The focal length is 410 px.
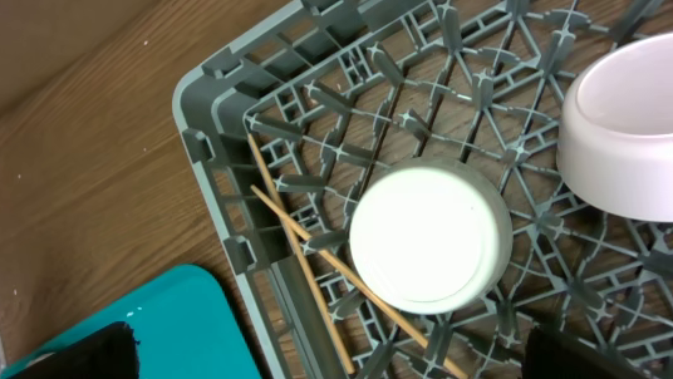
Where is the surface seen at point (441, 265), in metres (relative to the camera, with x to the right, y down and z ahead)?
(0.067, 0.048, 0.260)

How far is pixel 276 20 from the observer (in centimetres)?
29.8

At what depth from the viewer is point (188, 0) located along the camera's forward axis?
45.6 centimetres

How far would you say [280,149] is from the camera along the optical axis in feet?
1.311

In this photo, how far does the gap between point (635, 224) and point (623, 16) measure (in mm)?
146

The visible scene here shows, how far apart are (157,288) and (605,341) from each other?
433mm

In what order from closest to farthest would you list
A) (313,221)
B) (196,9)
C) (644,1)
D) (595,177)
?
1. (595,177)
2. (644,1)
3. (313,221)
4. (196,9)

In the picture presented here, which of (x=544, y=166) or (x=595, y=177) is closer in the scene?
(x=595, y=177)

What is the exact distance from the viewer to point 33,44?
18.26 inches

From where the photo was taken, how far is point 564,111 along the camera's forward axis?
9.87 inches

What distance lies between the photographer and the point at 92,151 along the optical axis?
0.504 metres

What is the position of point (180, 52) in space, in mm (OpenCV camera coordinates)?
(-177, -156, 459)

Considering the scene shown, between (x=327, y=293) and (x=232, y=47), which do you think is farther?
(x=327, y=293)

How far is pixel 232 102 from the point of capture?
0.375m

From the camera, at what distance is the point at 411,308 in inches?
10.54

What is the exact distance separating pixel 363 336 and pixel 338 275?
0.061m

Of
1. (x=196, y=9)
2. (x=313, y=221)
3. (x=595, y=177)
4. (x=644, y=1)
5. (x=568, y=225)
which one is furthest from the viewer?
(x=196, y=9)

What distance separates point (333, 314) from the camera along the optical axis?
34.0 centimetres

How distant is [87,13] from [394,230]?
428 millimetres

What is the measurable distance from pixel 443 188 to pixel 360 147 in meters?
0.127

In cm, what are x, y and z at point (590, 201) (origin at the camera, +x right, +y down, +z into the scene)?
(15.2, 0.7, 24.4)

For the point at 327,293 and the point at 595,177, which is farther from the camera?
the point at 327,293

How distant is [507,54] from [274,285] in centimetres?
26.4
